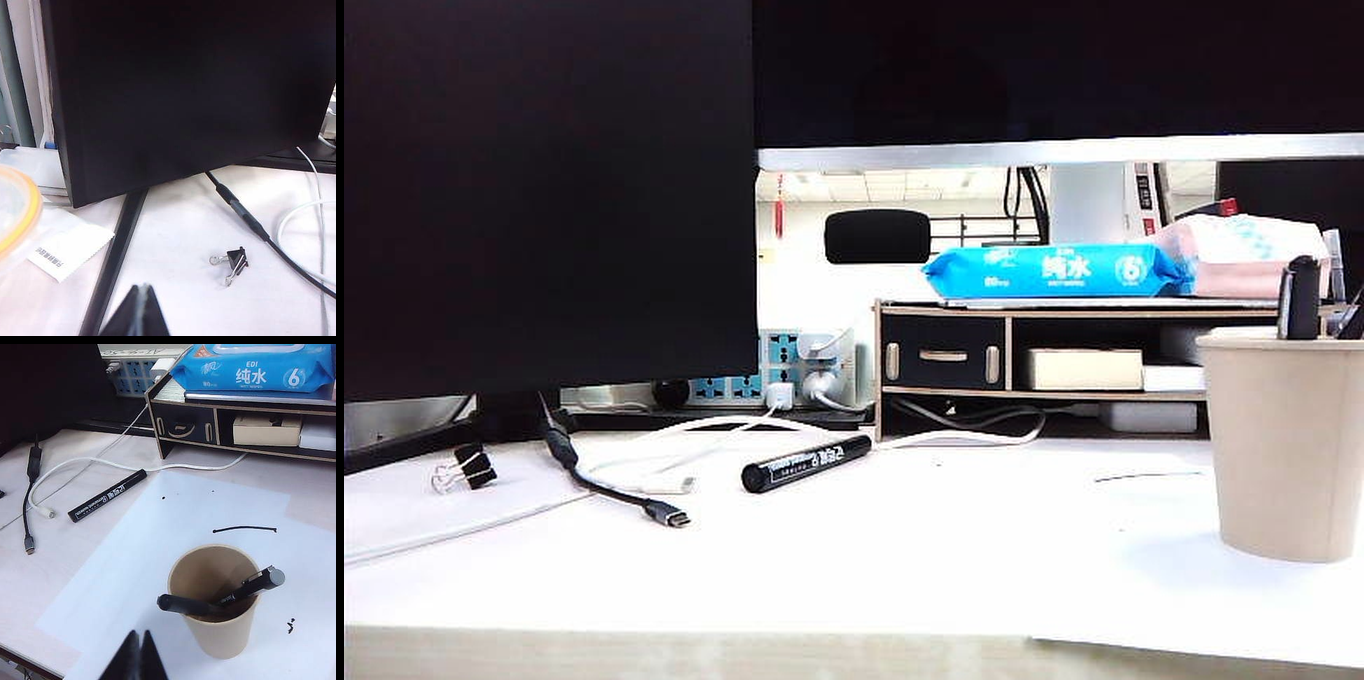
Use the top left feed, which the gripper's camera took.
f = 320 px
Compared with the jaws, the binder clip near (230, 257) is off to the right.
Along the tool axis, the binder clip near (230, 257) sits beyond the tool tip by 156 mm.
